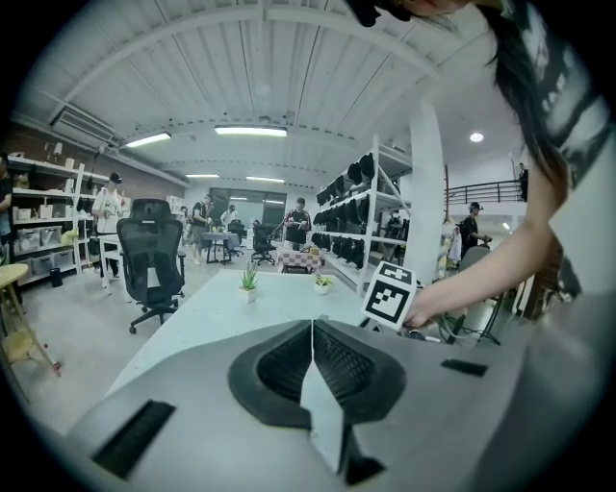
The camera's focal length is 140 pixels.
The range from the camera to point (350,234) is 1.632 meters.
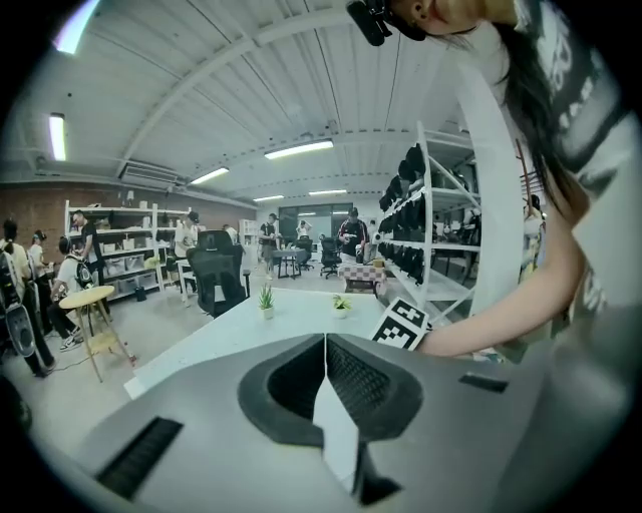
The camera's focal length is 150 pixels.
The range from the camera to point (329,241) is 4.193 meters.
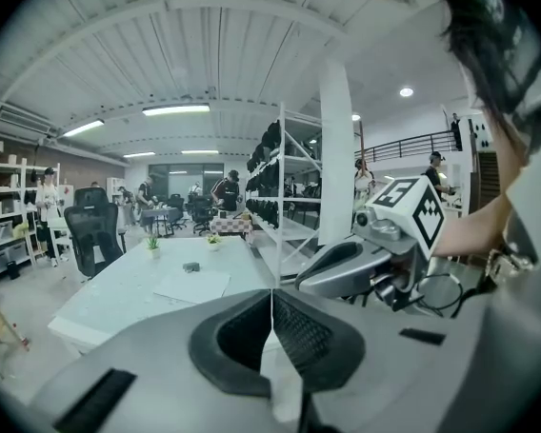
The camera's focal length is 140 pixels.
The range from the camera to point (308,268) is 0.168 meters.
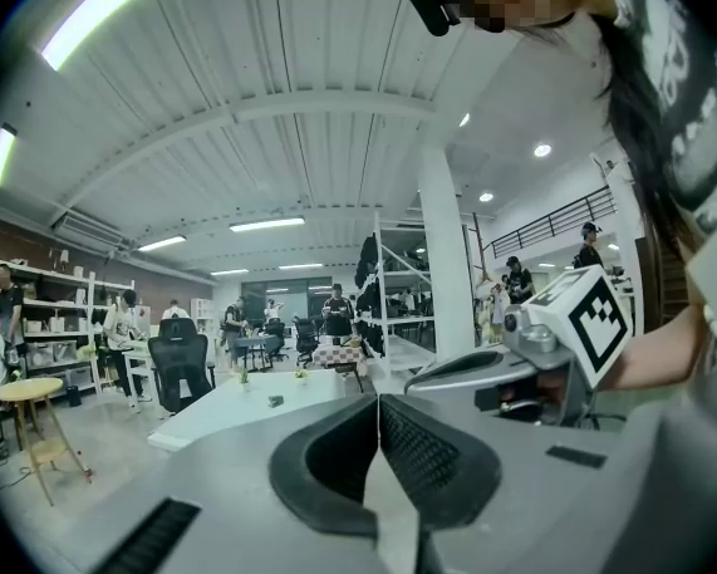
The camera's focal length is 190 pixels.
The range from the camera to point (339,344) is 2.761 meters.
